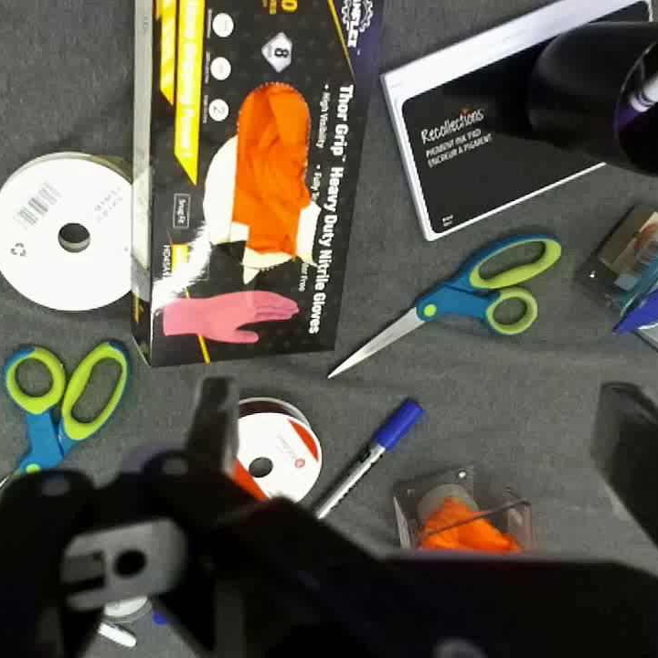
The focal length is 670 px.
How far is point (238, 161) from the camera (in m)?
0.387
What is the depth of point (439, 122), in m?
0.466
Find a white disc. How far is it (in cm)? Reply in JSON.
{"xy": [68, 272], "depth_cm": 43.6}
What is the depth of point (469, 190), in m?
0.494
